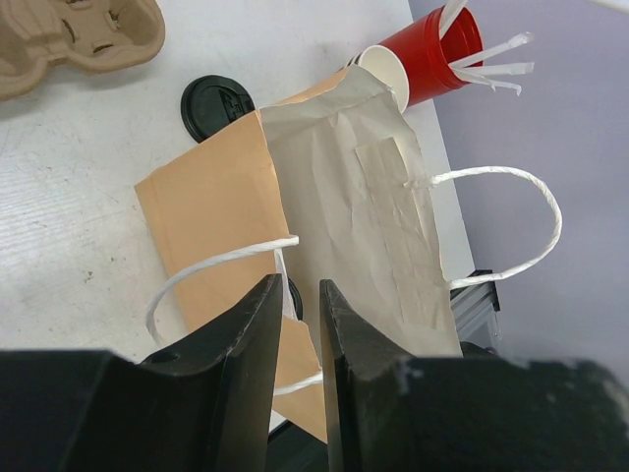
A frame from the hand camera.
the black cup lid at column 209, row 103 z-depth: 43.7 cm.
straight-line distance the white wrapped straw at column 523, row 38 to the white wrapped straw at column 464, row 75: 9.2 cm.
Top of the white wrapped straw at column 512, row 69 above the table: 21.2 cm.
